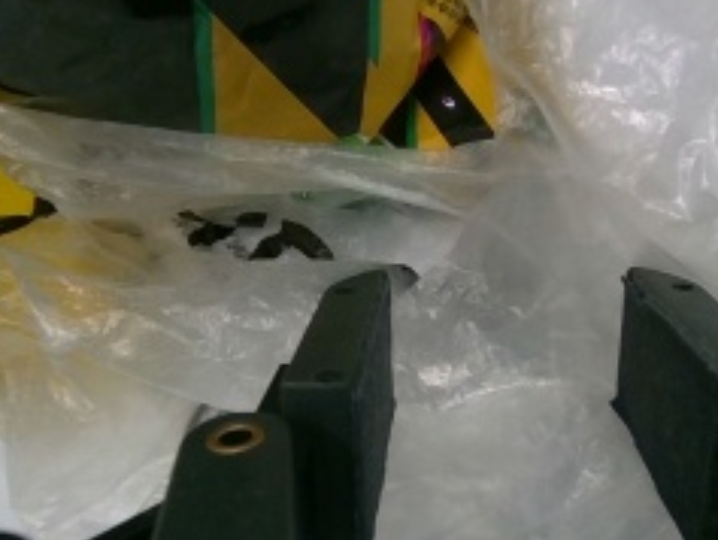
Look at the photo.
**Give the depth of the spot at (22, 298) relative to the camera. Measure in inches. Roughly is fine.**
5

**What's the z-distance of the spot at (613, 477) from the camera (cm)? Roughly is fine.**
10

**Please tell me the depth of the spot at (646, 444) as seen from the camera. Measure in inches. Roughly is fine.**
3

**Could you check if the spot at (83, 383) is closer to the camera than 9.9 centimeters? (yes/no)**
no

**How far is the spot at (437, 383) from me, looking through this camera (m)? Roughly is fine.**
0.12

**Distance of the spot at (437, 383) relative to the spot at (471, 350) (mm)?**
9

